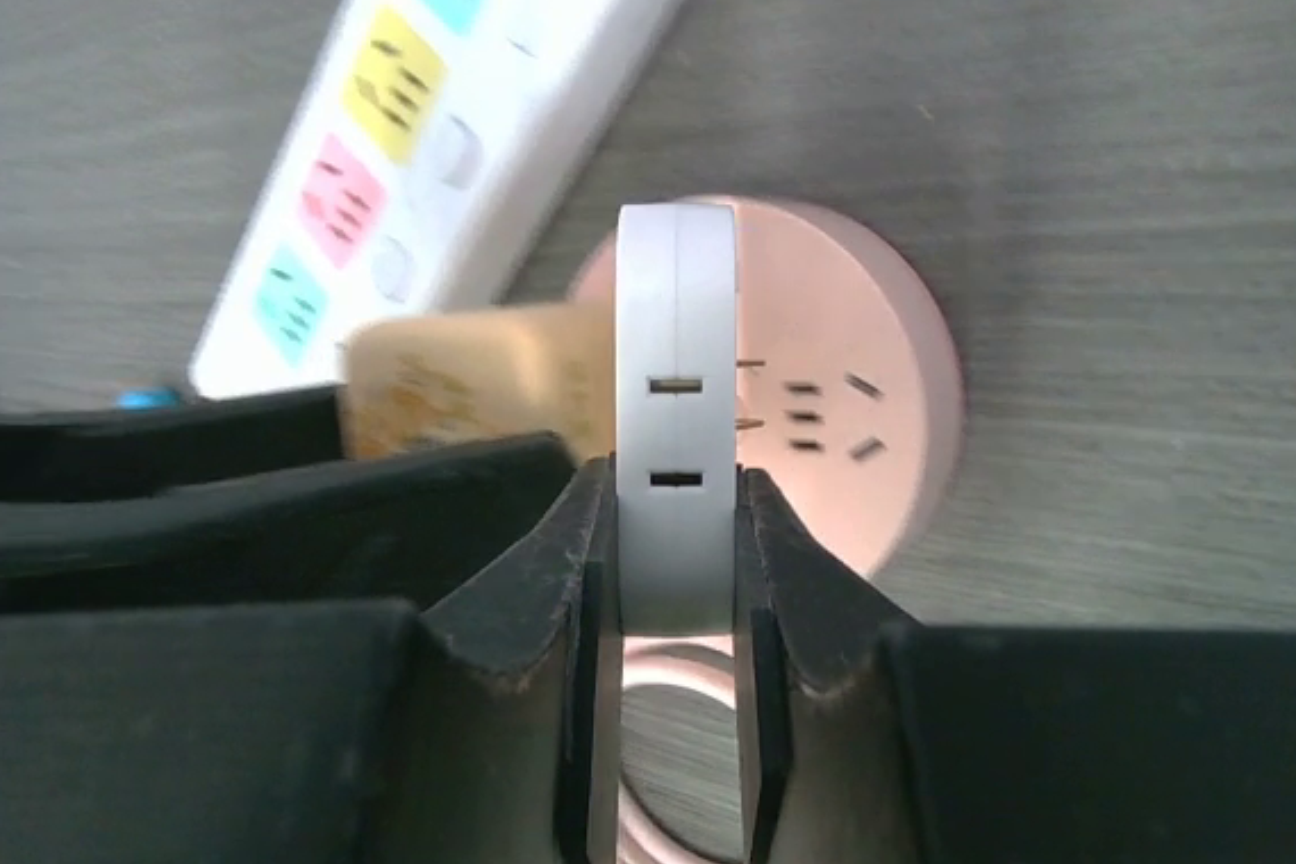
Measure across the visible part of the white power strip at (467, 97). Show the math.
Actual size ~ 8.3 cm
Edges: (338, 17), (578, 166)
Apparent size = sqrt((578 - 338)**2 + (166 - 17)**2) = 282 px
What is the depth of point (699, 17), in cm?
22.7
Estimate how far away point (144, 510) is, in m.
0.115
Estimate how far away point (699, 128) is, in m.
0.232
